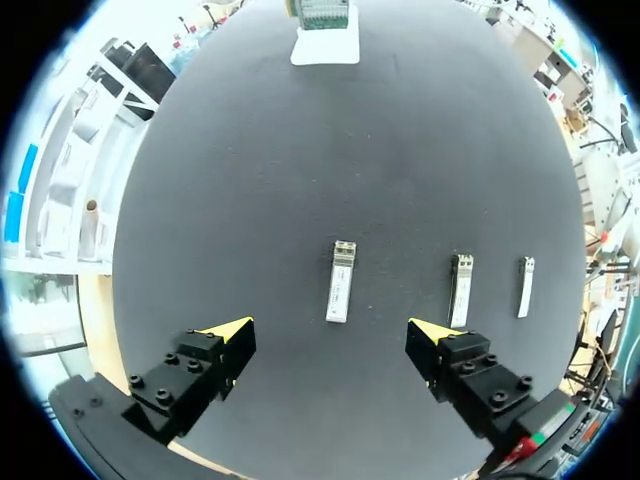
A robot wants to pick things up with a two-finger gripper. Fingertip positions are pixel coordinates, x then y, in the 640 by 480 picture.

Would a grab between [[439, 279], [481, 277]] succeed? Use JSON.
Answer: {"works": true}

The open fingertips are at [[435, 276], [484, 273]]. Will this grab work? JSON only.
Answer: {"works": true}

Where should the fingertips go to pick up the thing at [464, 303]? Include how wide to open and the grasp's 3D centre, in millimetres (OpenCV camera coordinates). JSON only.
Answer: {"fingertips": [[427, 287], [489, 282]], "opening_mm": 61, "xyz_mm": [101, 31, 137]}

